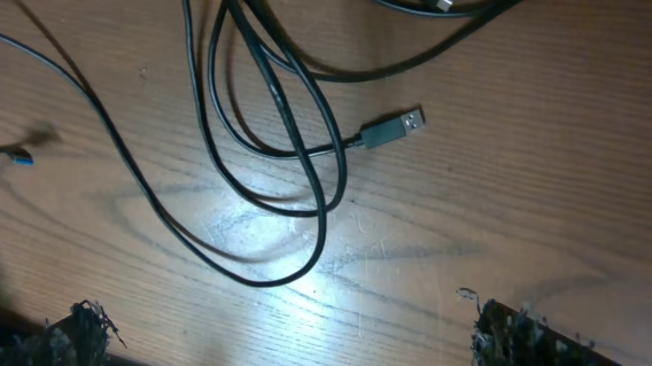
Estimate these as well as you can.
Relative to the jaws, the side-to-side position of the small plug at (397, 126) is 7.5 centimetres to the right.
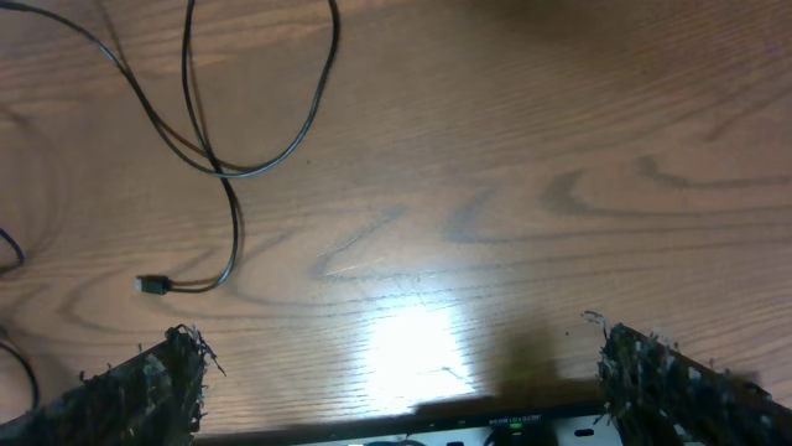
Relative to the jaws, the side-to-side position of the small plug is 25.8 centimetres to the left.
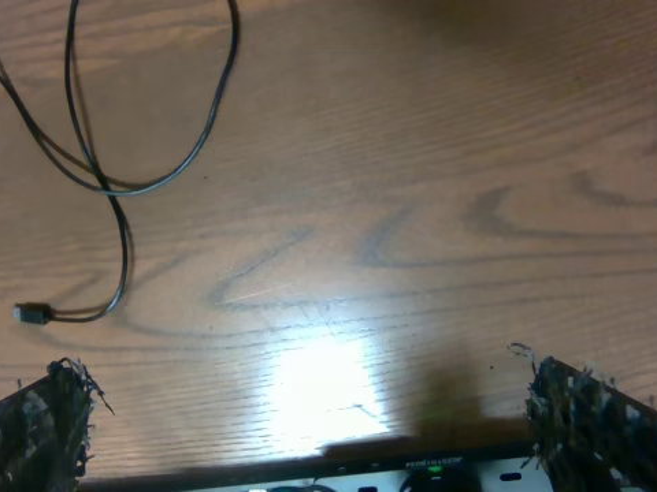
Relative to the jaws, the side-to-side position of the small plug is 25.4 centimetres to the left.
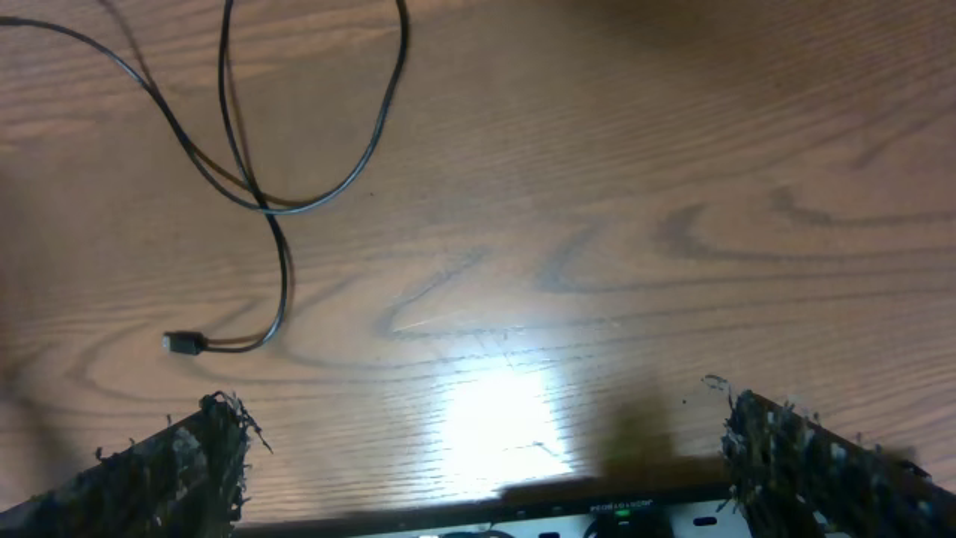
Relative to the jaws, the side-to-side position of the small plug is 25.1 centimetres to the left.
